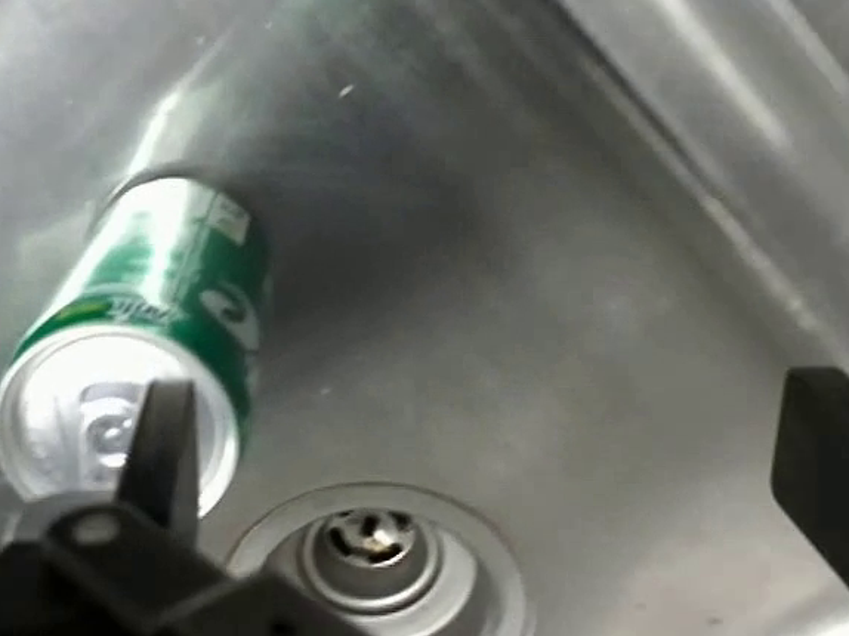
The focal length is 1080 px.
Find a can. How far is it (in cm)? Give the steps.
Position in the image: (151, 317)
Endpoints: (31, 327), (256, 357)
Size in the image = sqrt((256 - 31)**2 + (357 - 327)**2) = 227 px
Physical size ~ 5.1 cm
Depth = focal length * physical size / size in the image = 1080 * 5.1 / 227 = 24.3 cm
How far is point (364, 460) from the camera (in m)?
0.36
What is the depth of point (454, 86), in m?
0.31
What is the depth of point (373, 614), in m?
0.43
